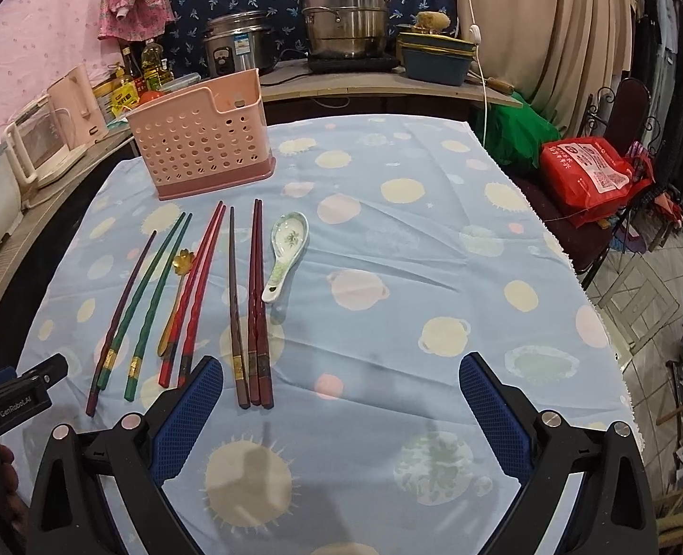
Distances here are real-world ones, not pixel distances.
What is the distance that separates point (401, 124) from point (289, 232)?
13.64 inches

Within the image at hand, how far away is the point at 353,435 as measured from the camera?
167mm

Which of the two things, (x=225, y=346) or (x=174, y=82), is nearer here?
(x=225, y=346)

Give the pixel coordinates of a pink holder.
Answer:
[202,140]

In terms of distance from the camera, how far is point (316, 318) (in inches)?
8.89

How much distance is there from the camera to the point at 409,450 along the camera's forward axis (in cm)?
15.7

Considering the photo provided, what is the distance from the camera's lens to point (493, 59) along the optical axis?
0.80 m

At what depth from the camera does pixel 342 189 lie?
338mm

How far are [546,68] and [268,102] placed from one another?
1126mm

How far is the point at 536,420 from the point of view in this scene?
64 millimetres

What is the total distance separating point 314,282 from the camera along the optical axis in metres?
0.25

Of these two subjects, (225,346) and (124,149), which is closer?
(225,346)

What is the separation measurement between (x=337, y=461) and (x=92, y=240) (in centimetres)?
45.3

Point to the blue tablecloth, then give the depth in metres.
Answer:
(435, 252), 0.262 metres

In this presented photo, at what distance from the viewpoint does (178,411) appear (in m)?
0.07

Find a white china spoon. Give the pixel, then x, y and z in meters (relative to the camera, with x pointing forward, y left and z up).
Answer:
(286, 254), at (0.265, 0.050, 0.021)

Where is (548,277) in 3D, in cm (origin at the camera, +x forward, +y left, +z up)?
(23.6, -20.1, 0.0)

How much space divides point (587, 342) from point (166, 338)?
1.212 ft

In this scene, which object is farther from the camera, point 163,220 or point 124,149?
point 124,149

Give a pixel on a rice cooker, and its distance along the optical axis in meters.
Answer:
(237,46), 0.690 meters

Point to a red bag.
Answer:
(591, 172)

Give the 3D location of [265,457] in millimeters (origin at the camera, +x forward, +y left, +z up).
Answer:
(159, 48, -115)

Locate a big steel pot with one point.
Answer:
(346, 14)
